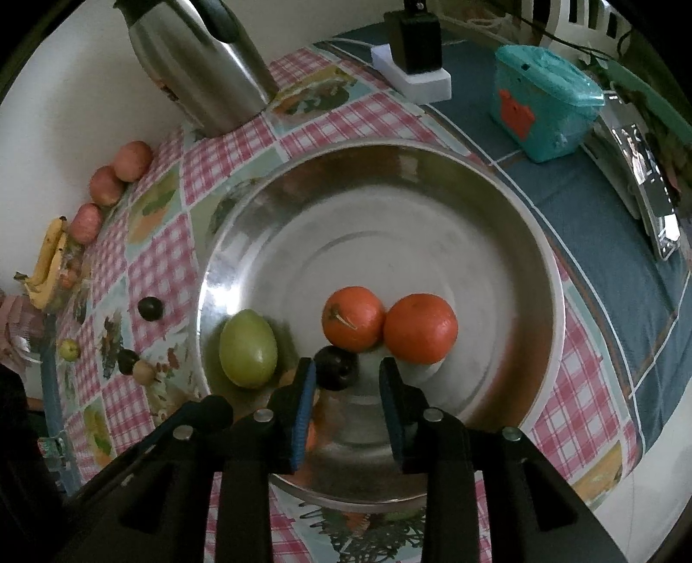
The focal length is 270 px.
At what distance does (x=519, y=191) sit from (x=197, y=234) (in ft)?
0.940

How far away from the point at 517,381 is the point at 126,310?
1.232 feet

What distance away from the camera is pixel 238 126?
0.261m

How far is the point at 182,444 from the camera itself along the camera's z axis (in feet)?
0.199

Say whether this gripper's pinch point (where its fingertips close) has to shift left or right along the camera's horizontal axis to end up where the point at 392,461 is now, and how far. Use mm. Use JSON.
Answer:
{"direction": "right", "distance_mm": 27}

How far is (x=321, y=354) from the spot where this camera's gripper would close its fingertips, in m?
0.022

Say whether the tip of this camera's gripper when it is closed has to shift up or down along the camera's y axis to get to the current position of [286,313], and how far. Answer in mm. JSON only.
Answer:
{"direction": "up", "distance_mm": 25}

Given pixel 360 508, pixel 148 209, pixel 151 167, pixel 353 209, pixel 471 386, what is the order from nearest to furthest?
pixel 360 508, pixel 471 386, pixel 353 209, pixel 148 209, pixel 151 167

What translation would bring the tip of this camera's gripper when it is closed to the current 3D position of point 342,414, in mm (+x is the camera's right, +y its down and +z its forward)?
(-3, 37, 26)

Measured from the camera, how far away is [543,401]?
0.099 metres

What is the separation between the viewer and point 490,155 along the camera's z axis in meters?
0.172

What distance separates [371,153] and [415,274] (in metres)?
0.089

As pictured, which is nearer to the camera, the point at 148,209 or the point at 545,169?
the point at 545,169

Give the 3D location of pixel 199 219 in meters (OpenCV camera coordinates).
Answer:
(-0.147, -0.079, 0.231)

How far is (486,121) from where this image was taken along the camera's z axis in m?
0.181

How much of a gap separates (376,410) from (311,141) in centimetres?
23.2

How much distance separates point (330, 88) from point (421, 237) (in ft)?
0.726

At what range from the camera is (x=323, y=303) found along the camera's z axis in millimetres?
177

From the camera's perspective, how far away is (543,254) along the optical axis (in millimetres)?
115

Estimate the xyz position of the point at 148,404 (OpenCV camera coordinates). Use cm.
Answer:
(-19.9, 10.8, 19.9)

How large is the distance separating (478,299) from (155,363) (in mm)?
281

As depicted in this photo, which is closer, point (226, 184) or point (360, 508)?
point (360, 508)

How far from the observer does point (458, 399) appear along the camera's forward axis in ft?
0.453

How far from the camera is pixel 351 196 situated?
0.185 m

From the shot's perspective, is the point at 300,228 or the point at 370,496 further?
the point at 300,228

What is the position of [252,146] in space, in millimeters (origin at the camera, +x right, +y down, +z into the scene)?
(-98, -162, 238)

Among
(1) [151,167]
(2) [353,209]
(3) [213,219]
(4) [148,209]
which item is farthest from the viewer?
(1) [151,167]
